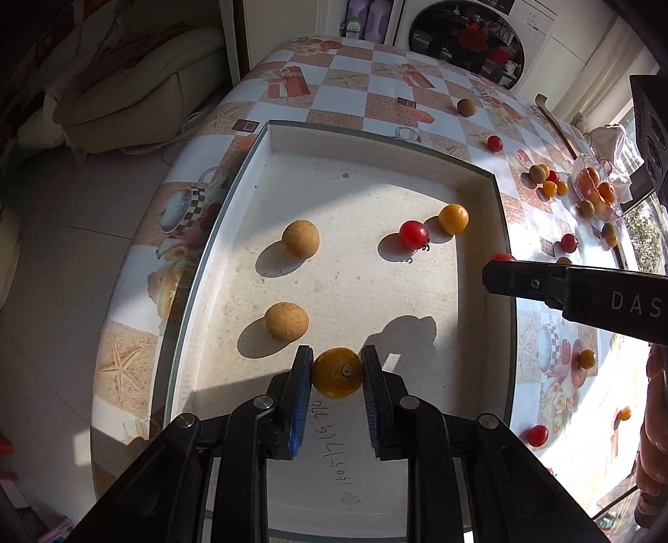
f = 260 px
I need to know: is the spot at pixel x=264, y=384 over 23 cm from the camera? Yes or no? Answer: No.
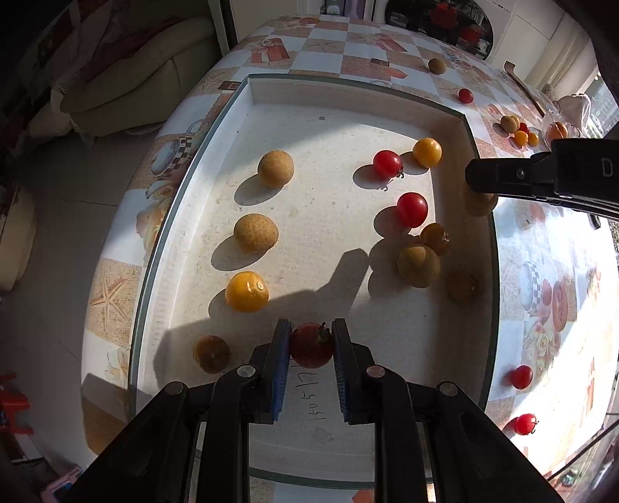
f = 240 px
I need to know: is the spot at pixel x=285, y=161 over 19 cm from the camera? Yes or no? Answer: No.
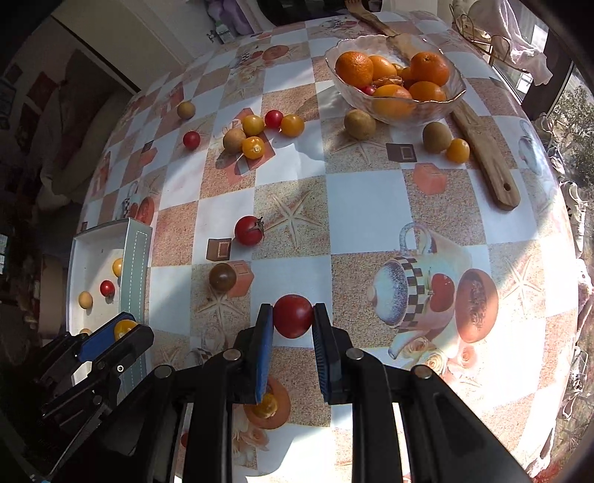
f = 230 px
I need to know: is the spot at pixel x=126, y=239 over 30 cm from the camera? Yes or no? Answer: No.
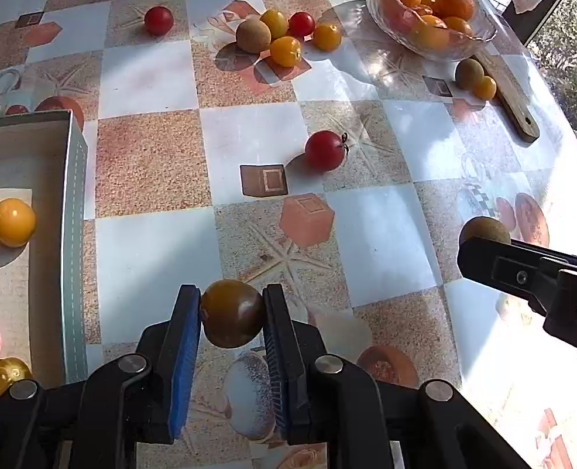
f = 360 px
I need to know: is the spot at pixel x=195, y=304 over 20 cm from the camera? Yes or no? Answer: No.
